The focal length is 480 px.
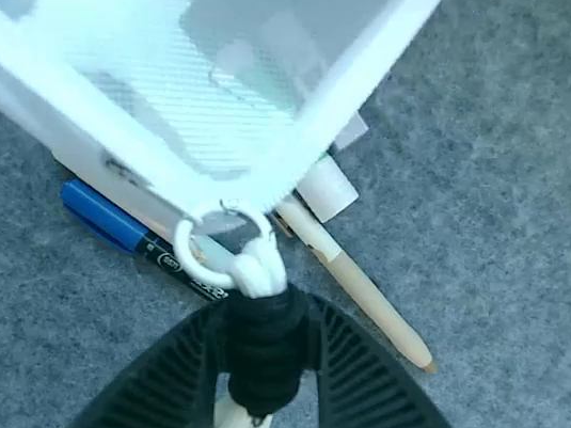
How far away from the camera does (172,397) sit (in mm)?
90

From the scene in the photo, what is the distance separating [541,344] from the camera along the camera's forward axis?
21.5cm

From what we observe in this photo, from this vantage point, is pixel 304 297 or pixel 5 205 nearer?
pixel 304 297

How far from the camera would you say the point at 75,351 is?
21.6 cm

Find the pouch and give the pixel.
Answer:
[190,78]

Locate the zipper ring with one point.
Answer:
[211,251]

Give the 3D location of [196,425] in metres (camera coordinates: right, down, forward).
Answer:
(-0.016, 0.038, 0.086)

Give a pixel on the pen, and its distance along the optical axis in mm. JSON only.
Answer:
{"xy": [362, 296], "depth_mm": 206}

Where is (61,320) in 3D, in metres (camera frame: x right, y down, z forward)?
(-0.099, 0.047, 0.216)

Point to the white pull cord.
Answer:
(260, 271)

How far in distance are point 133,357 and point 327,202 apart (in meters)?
0.11

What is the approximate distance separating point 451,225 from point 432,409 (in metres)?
0.14

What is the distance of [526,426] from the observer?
215mm

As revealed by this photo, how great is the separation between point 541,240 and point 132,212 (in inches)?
7.09

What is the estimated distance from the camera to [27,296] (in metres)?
0.22

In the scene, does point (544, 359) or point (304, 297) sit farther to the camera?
point (544, 359)

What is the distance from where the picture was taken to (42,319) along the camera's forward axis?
0.22 m

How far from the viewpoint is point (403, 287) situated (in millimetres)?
214

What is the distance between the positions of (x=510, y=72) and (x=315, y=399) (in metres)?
0.17

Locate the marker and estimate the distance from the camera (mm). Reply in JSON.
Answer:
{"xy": [115, 221], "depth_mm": 206}

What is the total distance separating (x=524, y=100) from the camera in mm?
213
